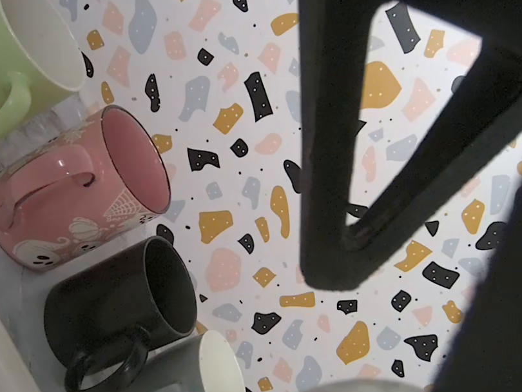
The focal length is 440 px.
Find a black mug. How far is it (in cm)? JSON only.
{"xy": [123, 307], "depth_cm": 32.5}
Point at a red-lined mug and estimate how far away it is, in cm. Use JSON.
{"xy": [89, 186], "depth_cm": 30.0}
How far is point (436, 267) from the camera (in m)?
0.573
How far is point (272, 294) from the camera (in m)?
0.612
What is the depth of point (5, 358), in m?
0.292
